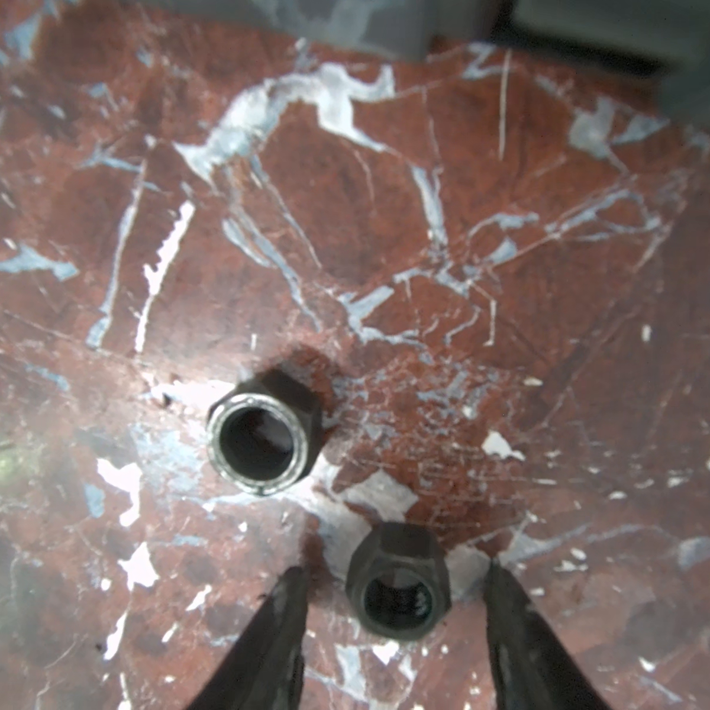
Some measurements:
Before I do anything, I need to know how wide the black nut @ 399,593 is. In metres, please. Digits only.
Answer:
0.022
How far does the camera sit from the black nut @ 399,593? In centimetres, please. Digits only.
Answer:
9.2
